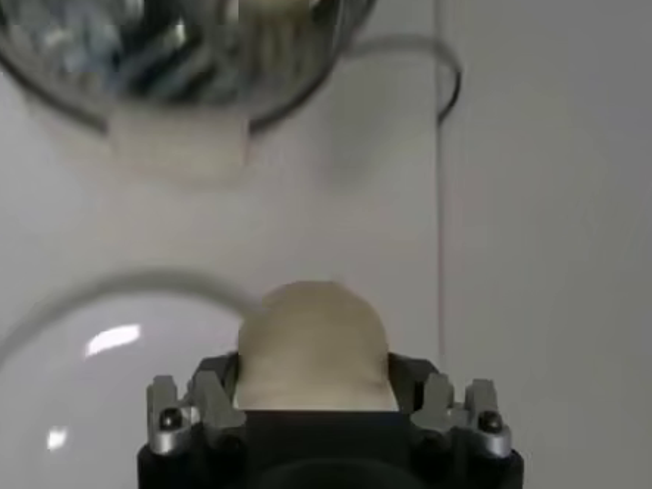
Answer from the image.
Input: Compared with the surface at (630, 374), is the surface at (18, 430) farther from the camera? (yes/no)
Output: No
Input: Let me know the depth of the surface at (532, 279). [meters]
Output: 0.628
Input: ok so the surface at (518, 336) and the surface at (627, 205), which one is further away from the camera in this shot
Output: surface at (627, 205)
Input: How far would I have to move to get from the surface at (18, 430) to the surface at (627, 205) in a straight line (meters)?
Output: 0.789
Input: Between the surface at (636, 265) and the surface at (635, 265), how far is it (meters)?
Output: 0.002
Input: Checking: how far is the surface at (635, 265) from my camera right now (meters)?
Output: 0.695
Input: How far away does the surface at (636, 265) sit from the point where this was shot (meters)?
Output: 0.696
